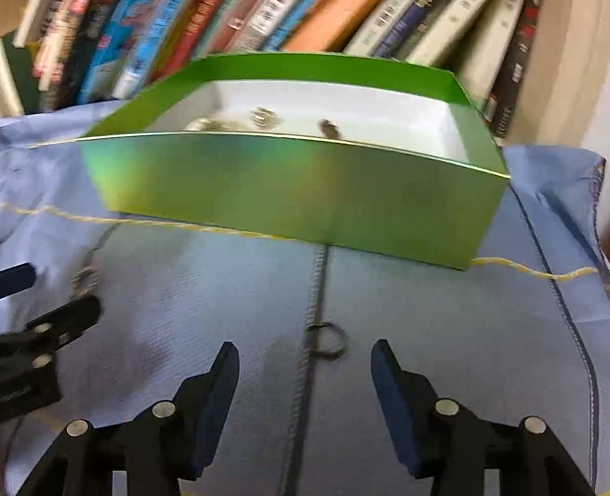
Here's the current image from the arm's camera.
Distance to the point at (250, 197) exceeds distance to the point at (253, 423) by how much, in cm? Answer in a sentence. The point at (250, 197) is 5.5 cm farther back.
How far into the scene is the point at (458, 264), counting from the camera, in cm? Tell me briefly. Looks like 17.6 cm.
Next, the distance between the point at (406, 82) and the point at (195, 186). Measure in cm. Tell me briefly. About 23.7 cm apart.
How far do you reckon the point at (253, 423) is from the point at (250, 197), in cm? Tell me briefly. About 12.2 cm, straight-line.
Quick one: depth of the point at (406, 82), in cm? Answer in a sentence. It's roughly 28.0 cm from the lens.
Does the point at (251, 329) sit beyond the 8 cm mark from the camera? yes
